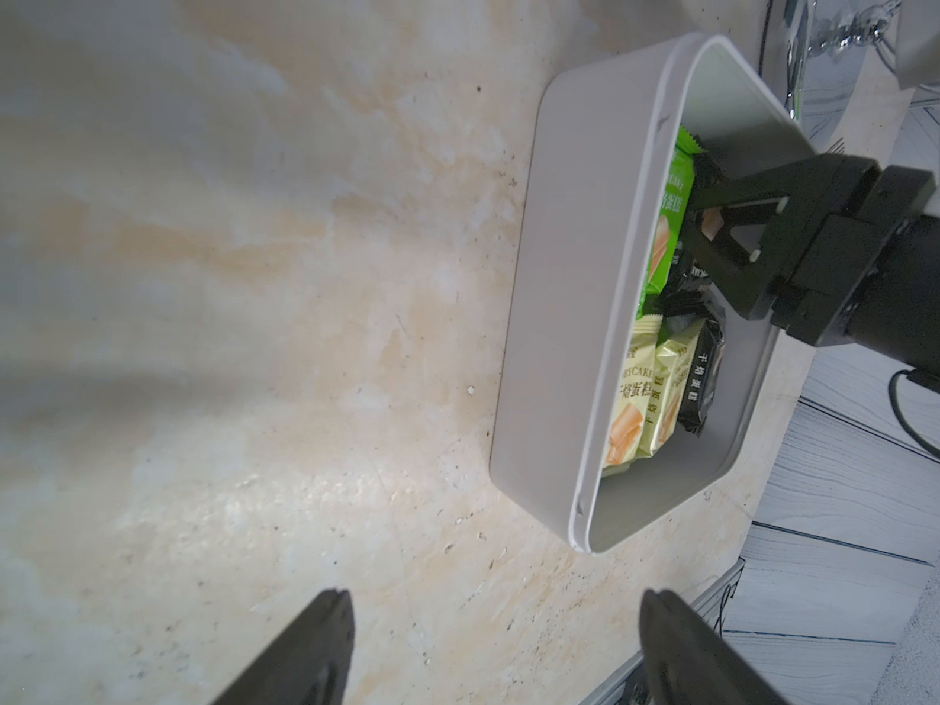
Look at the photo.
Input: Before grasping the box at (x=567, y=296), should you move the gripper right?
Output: Yes
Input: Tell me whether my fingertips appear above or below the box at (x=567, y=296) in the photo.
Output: In the photo, the fingertips are below the box at (x=567, y=296).
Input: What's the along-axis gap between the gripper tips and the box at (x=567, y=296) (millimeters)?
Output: Looks like 83mm.
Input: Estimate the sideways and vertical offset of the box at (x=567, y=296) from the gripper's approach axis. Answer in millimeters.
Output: Move the gripper 33mm to the right and 43mm up.
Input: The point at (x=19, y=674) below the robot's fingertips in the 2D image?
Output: Yes.
